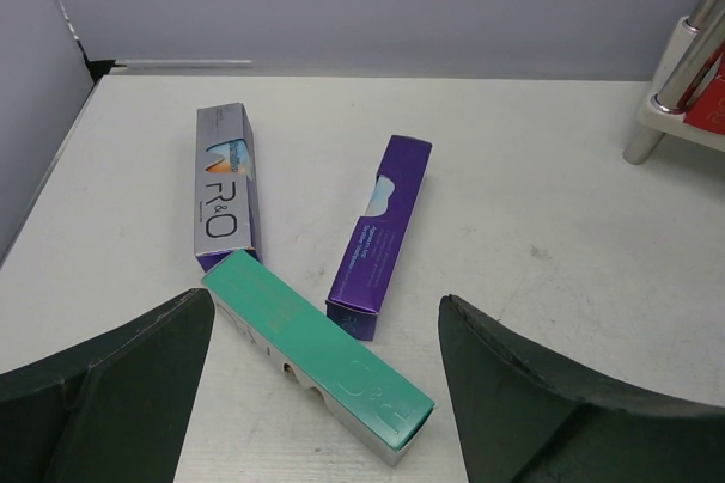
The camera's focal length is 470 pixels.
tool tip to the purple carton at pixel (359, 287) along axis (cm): 11.4
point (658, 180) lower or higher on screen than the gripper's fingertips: higher
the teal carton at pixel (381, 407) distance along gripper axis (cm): 2.8
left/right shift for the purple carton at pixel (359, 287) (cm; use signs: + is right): 1.8
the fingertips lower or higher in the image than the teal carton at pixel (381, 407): higher
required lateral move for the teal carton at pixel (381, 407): right
